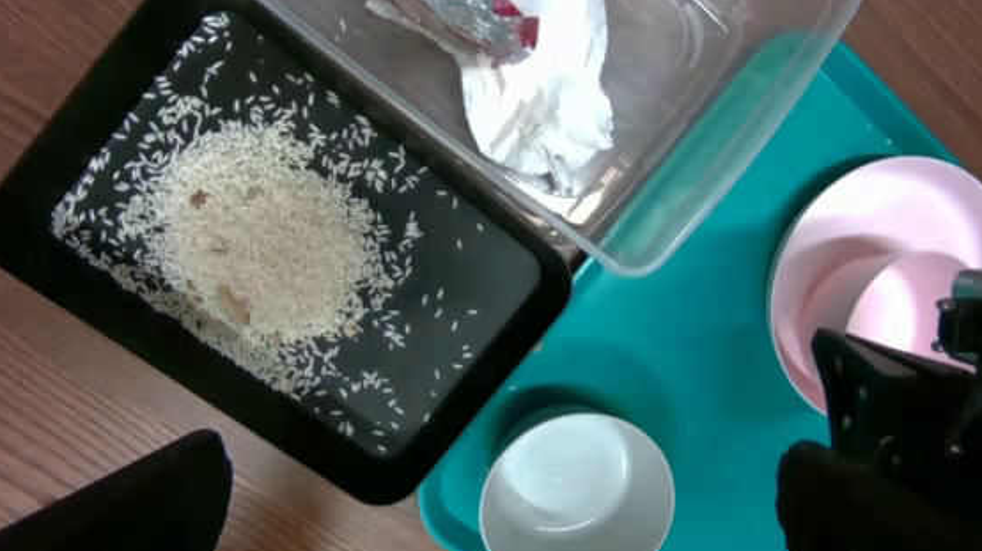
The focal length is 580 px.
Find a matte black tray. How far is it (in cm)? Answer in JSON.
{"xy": [502, 277], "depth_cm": 36.6}
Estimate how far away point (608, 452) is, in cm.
38.8
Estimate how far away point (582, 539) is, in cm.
38.6
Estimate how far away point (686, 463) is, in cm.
40.3
